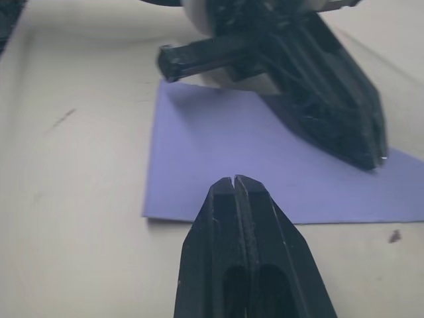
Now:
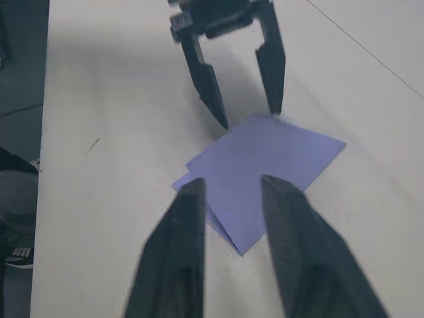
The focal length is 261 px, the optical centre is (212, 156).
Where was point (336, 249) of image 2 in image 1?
on the gripper
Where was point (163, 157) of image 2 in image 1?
hidden
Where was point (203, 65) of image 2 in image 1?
moved
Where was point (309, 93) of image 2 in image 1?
out of view
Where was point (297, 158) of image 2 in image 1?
out of view
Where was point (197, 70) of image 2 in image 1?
moved
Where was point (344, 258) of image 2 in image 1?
on the gripper
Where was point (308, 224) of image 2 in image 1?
on the gripper
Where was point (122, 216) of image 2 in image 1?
out of view
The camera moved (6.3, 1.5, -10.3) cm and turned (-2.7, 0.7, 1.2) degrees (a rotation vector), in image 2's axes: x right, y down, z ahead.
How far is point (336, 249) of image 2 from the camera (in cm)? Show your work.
Same point in image 1: it moves with the camera, so can't triangulate
Depth ≈ 6.4 cm
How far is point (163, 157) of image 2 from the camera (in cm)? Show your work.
Same point in image 1: hidden, so can't triangulate
Depth ≈ 21.5 cm
